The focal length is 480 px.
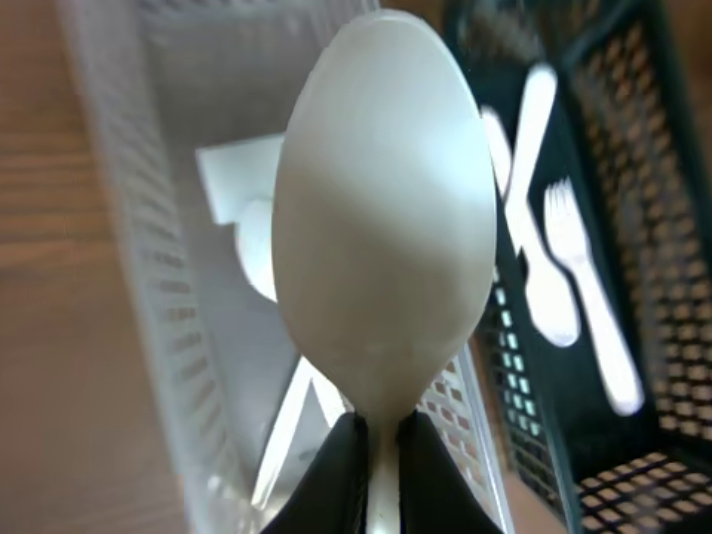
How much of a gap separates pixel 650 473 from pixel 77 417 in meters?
0.32

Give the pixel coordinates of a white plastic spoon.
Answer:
[381,208]

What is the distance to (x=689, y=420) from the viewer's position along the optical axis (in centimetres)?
27.3

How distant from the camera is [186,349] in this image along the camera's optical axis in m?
0.27

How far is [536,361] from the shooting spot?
0.743ft

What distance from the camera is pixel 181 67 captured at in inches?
11.14

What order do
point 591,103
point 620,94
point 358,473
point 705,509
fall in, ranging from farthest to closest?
point 591,103
point 620,94
point 705,509
point 358,473

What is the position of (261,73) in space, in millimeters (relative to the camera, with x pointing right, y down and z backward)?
(-56, -116, -291)

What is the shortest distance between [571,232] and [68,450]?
12.53 inches

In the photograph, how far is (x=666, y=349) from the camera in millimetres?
281

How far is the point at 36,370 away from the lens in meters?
0.26

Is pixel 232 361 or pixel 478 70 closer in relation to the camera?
pixel 232 361

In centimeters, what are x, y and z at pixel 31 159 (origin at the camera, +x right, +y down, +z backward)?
(-17.5, -5.8, -26.7)

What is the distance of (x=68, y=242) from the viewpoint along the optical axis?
10.52 inches

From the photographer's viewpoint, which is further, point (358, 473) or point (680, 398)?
point (680, 398)

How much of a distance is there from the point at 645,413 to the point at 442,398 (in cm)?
13.7

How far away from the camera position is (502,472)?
297 millimetres
